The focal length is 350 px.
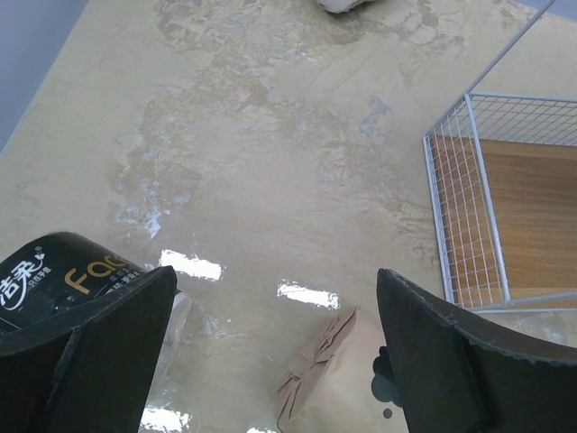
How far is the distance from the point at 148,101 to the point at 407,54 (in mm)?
316

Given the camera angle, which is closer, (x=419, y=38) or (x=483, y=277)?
(x=483, y=277)

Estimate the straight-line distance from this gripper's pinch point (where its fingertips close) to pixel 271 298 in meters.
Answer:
0.18

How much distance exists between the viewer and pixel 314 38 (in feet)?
1.39

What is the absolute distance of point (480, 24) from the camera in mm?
477

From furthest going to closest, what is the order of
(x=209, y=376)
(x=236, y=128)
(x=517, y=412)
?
(x=236, y=128) > (x=209, y=376) > (x=517, y=412)

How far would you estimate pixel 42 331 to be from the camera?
0.08 meters

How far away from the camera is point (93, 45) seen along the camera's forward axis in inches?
14.84

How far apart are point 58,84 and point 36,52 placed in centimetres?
4.7

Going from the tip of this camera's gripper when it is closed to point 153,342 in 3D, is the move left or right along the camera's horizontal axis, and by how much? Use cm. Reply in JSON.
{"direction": "left", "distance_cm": 4.2}

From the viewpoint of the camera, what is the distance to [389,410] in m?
0.21

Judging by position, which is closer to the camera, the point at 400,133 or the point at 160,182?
the point at 160,182

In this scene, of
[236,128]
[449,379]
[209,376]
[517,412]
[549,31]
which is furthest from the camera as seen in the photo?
[549,31]

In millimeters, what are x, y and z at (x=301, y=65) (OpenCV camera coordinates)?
(9, -180, 410)

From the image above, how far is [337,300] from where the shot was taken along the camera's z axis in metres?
0.33

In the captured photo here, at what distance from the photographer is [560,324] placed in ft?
1.18

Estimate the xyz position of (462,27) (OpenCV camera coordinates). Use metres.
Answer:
(0.227, -0.259, 0.470)

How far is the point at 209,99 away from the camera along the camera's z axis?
14.85 inches

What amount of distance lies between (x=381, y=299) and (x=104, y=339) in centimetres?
9.9

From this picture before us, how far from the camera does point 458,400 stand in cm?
7.9

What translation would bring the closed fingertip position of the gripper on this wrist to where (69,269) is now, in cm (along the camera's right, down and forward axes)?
(-13.4, 0.7, 7.2)

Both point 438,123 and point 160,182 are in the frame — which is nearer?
point 160,182

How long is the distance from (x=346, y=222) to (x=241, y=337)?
151mm

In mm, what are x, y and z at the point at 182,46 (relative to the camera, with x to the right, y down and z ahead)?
(-126, -195, 394)

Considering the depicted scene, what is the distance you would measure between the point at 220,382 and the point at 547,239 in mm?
363

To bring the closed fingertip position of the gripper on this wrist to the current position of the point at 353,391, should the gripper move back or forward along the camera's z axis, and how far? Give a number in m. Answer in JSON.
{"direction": "forward", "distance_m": 0.067}

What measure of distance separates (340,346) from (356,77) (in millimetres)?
318
